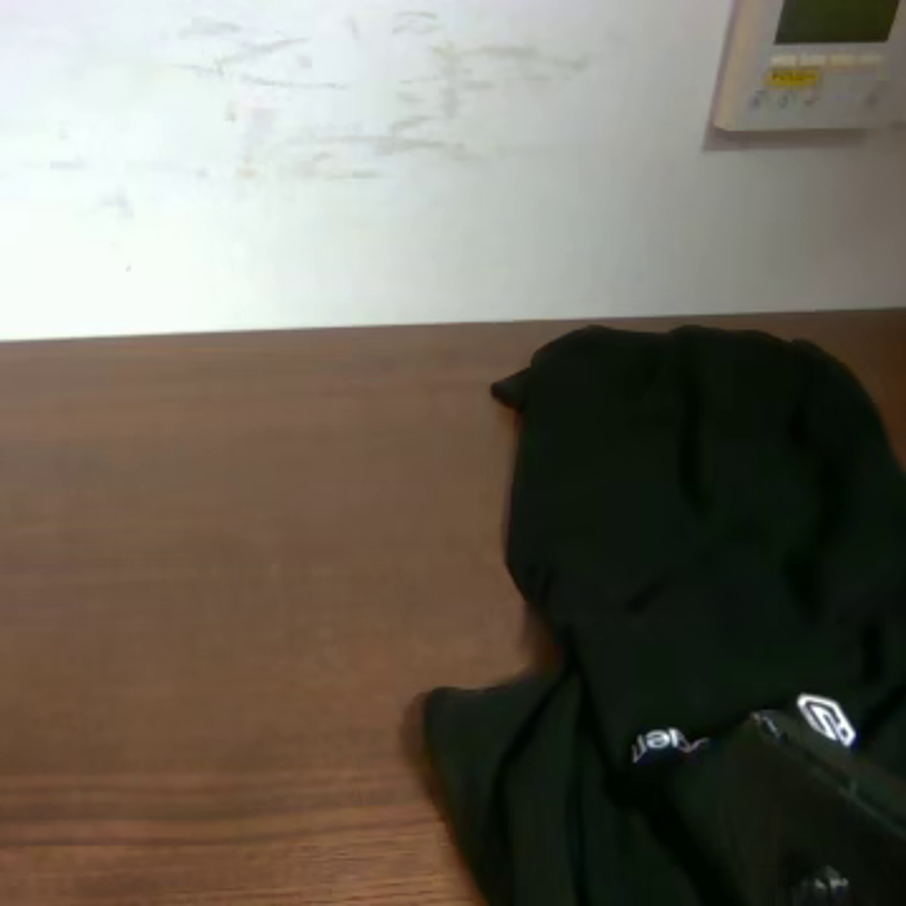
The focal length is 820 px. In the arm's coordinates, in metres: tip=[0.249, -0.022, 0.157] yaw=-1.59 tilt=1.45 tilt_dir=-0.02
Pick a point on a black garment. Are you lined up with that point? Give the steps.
Black garment: pixel (746, 575)
Where the gripper would land if lowered vertically: below the image
Error right in the image: about 0.172 m
Error up in the image: about 0.212 m
Image right, in the arm's axes = (cos(yaw), sin(yaw)) = (cos(-1.59), sin(-1.59)) = (-0.019, -1.000)
Image up, in the arm's axes = (-sin(yaw), cos(yaw)) = (1.000, -0.019)
Move = error right * image right + error up * image up = 0.172 * (-0.019, -1.000) + 0.212 * (1.000, -0.019) = (0.209, -0.176) m
Goal = tip + move = (0.249, -0.022) + (0.209, -0.176) = (0.458, -0.198) m
Distance to move = sqrt(0.209^2 + (-0.176)^2) = 0.273 m
Lined up (within 0.02 m)? 0.273 >= 0.02, so no
